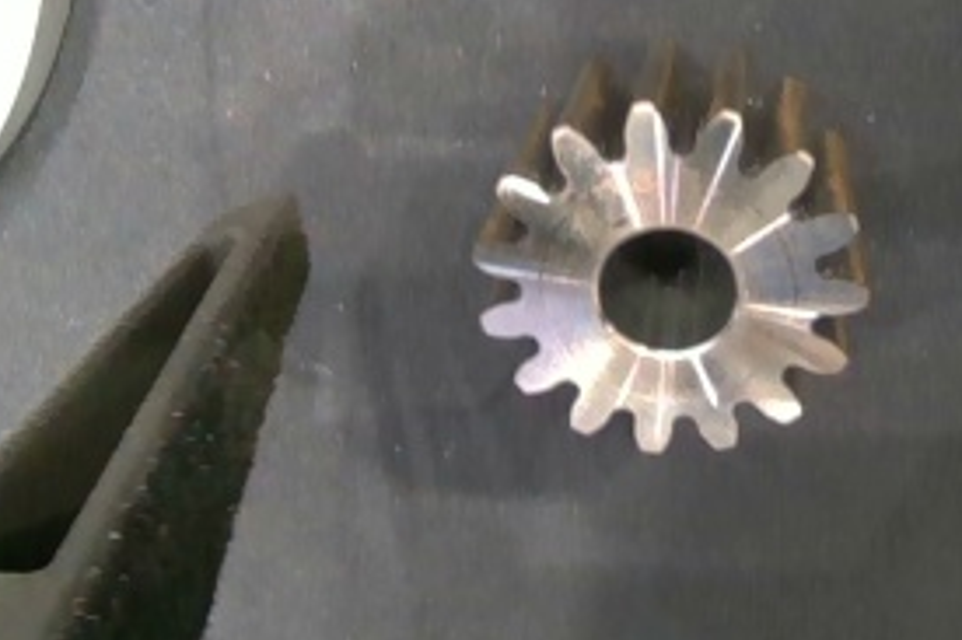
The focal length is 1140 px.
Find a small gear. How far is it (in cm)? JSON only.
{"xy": [655, 264], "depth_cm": 12.8}
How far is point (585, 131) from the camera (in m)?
0.117
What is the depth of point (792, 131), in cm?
13.2
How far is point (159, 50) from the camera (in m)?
0.141
